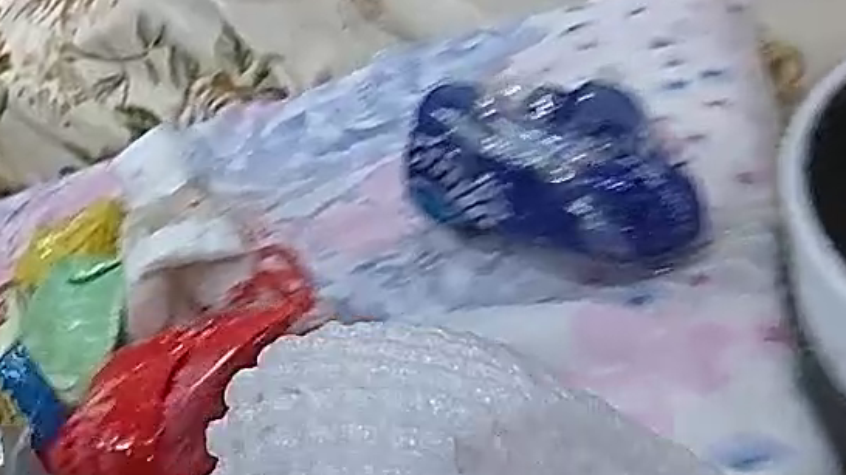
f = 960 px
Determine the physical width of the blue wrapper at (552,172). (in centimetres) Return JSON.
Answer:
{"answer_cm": 5.2}
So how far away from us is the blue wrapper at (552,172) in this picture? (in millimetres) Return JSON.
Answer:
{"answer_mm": 267}
